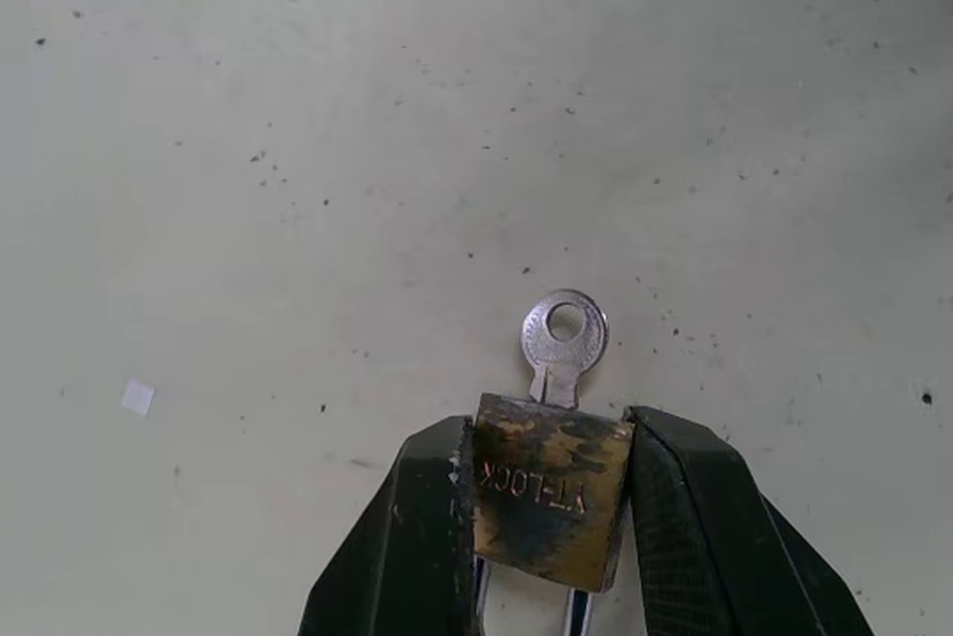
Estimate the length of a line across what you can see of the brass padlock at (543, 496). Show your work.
Real size ≈ 2.3 cm
Endpoints: (530, 574), (559, 408)
Size in pixels = √((559 - 530)² + (574 - 408)²) = 169 px
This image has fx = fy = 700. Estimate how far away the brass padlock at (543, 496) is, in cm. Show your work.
Distance from the camera = focal length · real size / size in pixels = 700 · 2.3 / 169 = 9.5 cm
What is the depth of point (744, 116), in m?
0.106
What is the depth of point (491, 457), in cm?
9.8
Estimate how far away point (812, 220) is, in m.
0.103
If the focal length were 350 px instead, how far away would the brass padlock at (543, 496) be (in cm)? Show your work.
Distance from the camera = focal length · real size / size in pixels = 350 · 2.3 / 169 = 4.8 cm
